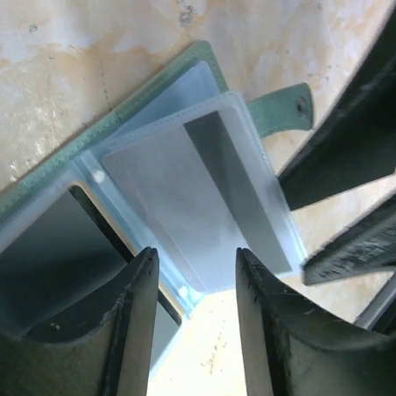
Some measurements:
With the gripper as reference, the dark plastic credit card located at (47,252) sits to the left.
